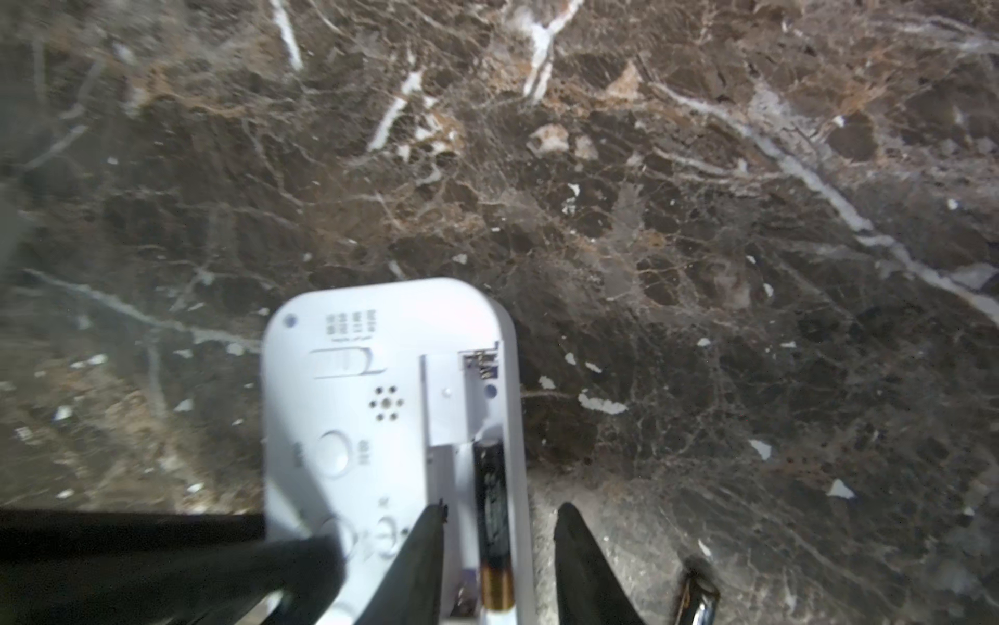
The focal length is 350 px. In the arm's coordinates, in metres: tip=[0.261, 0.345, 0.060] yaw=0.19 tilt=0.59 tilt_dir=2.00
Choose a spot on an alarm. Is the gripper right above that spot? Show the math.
Alarm: at (350, 411)
Spot straight below the gripper: (498, 517)
Offset right in the image ~ -0.043 m
Offset up in the image ~ 0.027 m
Image right, in the arm's axes = (cos(yaw), sin(yaw)) = (cos(0.19), sin(0.19)) = (0.982, 0.189)
Image up, in the arm's axes = (-sin(yaw), cos(yaw)) = (-0.189, 0.982)
Move = offset right * image right + offset up * image up = -0.043 * (0.982, 0.189) + 0.027 * (-0.189, 0.982) = (-0.047, 0.018) m
Goal = tip + move = (0.261, 0.345) + (-0.047, 0.018) = (0.214, 0.363) m
Length of the move = sqrt((-0.047)**2 + 0.018**2) = 0.050 m
Lined up (within 0.02 m)? 0.050 >= 0.02, so no
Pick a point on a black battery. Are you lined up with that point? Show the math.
Black battery: at (491, 487)
Spot straight below the gripper: (498, 517)
Offset right in the image ~ -0.002 m
Offset up in the image ~ 0.007 m
Image right, in the arm's axes = (cos(yaw), sin(yaw)) = (cos(0.19), sin(0.19)) = (0.982, 0.189)
Image up, in the arm's axes = (-sin(yaw), cos(yaw)) = (-0.189, 0.982)
Move = offset right * image right + offset up * image up = -0.002 * (0.982, 0.189) + 0.007 * (-0.189, 0.982) = (-0.003, 0.006) m
Goal = tip + move = (0.261, 0.345) + (-0.003, 0.006) = (0.258, 0.351) m
Length of the move = sqrt((-0.003)**2 + 0.006**2) = 0.007 m
Lined up (within 0.02 m)? 0.007 < 0.02, so yes
